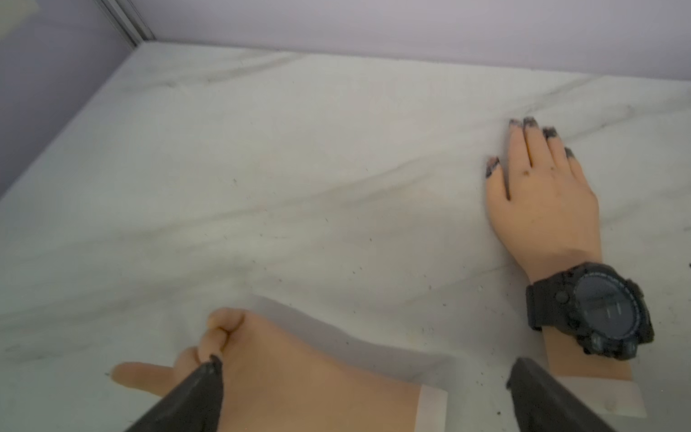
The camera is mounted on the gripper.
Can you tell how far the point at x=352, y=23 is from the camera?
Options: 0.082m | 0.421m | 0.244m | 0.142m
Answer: 0.421m
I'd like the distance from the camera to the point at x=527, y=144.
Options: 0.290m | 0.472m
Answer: 0.290m
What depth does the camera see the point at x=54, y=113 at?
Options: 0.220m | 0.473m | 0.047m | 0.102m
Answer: 0.473m
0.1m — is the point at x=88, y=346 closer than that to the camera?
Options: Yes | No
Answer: No
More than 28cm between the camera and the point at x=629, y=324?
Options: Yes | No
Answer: No
